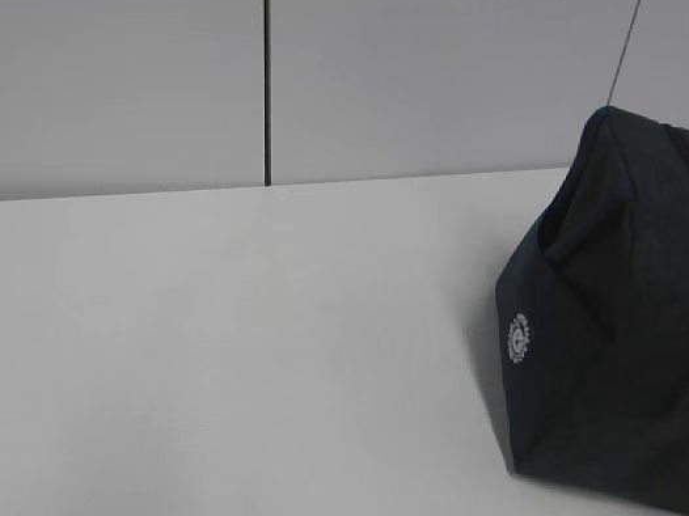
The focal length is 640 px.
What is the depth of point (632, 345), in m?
0.338
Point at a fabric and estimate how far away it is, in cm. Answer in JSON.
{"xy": [605, 283], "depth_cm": 35.0}
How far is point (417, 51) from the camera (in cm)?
64.7
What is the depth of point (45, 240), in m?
0.605
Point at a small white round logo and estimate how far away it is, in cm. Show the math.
Pixel: (519, 329)
Opposite edges: (519, 313), (519, 362)
Size in pixels = 362 − 313 = 49 px
True size ≈ 3.4 cm
Depth = focal length × true size ÷ size in pixels = 640 × 3.4 ÷ 49 = 44.4 cm
